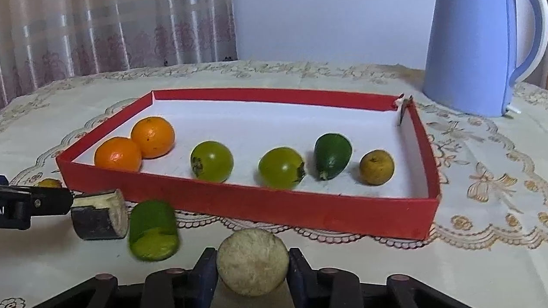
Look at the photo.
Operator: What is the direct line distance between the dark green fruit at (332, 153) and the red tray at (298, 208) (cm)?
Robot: 7.0 cm
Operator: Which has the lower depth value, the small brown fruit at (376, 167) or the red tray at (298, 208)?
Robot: The red tray
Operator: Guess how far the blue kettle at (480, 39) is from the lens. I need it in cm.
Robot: 33.5 cm
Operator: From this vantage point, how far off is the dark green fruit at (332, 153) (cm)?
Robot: 25.1 cm
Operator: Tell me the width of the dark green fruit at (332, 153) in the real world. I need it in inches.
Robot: 1.2 in
